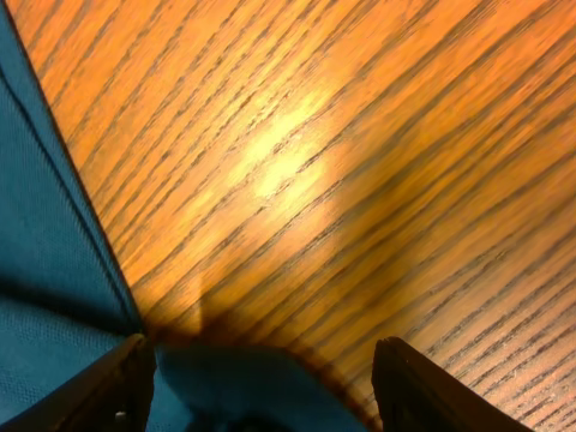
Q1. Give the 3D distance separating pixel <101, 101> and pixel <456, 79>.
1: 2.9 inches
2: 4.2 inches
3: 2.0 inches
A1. 2

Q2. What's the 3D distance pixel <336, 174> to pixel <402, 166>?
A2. 0.7 inches

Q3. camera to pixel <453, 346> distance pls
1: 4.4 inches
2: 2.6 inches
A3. 1

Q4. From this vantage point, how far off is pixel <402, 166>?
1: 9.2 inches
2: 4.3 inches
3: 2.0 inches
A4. 2

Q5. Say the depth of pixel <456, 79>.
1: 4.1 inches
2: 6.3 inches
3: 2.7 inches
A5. 1

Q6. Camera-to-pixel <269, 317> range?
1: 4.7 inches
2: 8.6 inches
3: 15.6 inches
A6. 1

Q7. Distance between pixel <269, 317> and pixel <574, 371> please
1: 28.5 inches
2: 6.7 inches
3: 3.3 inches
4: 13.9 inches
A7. 3

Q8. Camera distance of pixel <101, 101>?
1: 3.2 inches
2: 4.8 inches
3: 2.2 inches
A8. 2

